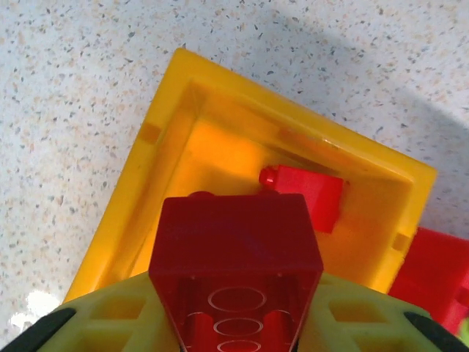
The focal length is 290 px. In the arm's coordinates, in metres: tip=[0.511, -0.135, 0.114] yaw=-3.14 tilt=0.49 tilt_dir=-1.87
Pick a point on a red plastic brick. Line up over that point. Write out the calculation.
Red plastic brick: at (234, 235)
Spot straight below the gripper: (238, 280)
Offset right in the image: about -0.005 m
Offset up in the image: about 0.021 m
Image right, in the arm's axes = (cos(yaw), sin(yaw)) = (cos(-3.14), sin(-3.14)) = (-1.000, -0.002)
Image up, in the arm's axes = (-sin(yaw), cos(yaw)) = (0.002, -1.000)
Move = offset right * image right + offset up * image up = -0.005 * (-1.000, -0.002) + 0.021 * (0.002, -1.000) = (0.005, -0.021) m
Goal = tip + move = (0.511, -0.135) + (0.005, -0.021) = (0.516, -0.156) m
Distance to move = sqrt(0.005^2 + (-0.021)^2) = 0.022 m
Already lined up (within 0.02 m)? 0.022 >= 0.02, so no
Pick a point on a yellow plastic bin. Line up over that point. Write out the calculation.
Yellow plastic bin: at (150, 176)
Spot straight below the gripper: (238, 280)
Offset right in the image: about -0.031 m
Offset up in the image: about 0.033 m
Image right, in the arm's axes = (cos(yaw), sin(yaw)) = (cos(-3.14), sin(-3.14)) = (-1.000, -0.002)
Image up, in the arm's axes = (-sin(yaw), cos(yaw)) = (0.002, -1.000)
Move = offset right * image right + offset up * image up = -0.031 * (-1.000, -0.002) + 0.033 * (0.002, -1.000) = (0.031, -0.033) m
Goal = tip + move = (0.511, -0.135) + (0.031, -0.033) = (0.542, -0.168) m
Distance to move = sqrt(0.031^2 + (-0.033)^2) = 0.045 m
Already lined up (within 0.02 m)? 0.045 >= 0.02, so no
